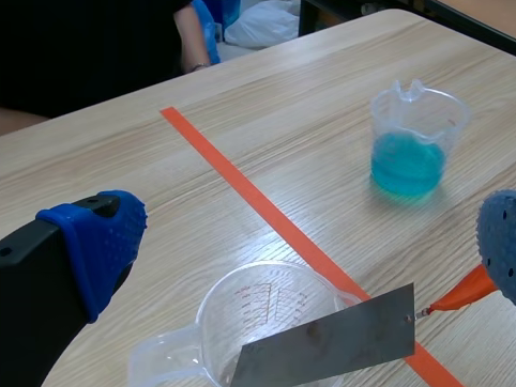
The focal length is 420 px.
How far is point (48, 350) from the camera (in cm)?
8.1
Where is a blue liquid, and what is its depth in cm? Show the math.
Location: (407, 167)
Endpoints: (372, 164), (443, 164)
Size in pixels = 443 - 372 = 71 px
True size ~ 7.1 cm
Distance from the camera = focal length * true size / size in pixels = 420 * 7.1 / 71 = 42.0 cm
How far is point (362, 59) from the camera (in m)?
0.65
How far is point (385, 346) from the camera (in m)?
0.21
